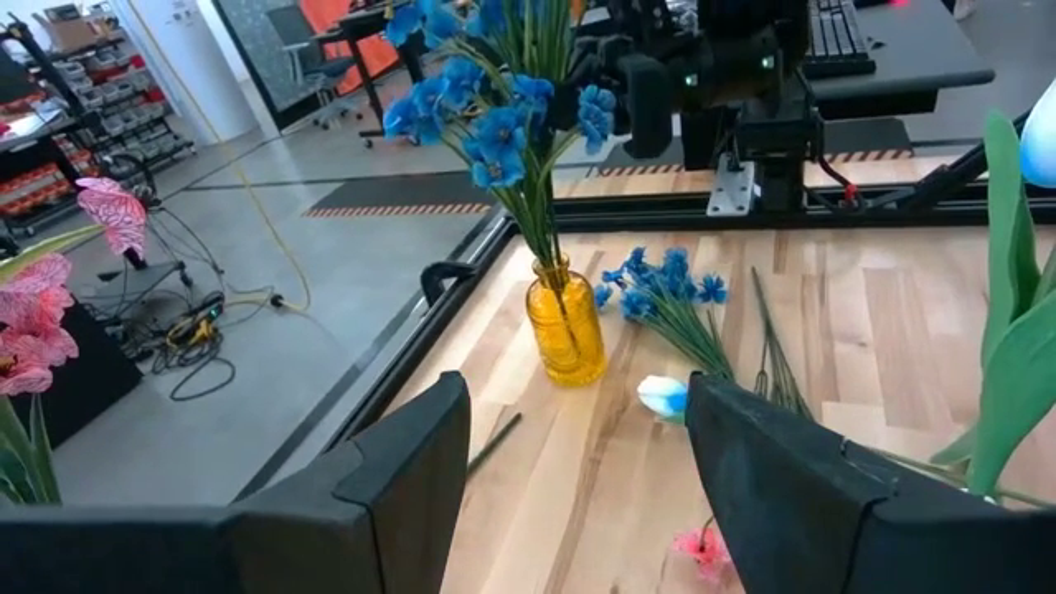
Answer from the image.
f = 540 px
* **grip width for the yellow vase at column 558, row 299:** 6.0 cm.
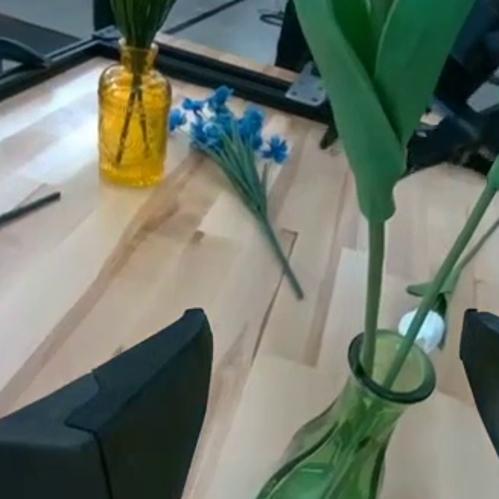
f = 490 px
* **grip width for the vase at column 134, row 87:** 6.0 cm.
